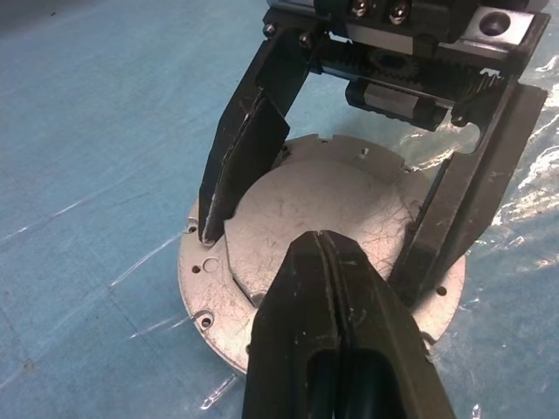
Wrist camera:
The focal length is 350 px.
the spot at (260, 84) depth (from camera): 11.4 centimetres
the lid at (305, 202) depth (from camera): 11.9 centimetres
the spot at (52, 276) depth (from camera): 15.5 centimetres
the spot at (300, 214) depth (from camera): 11.7 centimetres
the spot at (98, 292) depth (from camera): 14.9 centimetres
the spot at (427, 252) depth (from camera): 8.6 centimetres
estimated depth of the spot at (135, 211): 17.6 centimetres
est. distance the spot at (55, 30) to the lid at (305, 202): 32.7 centimetres
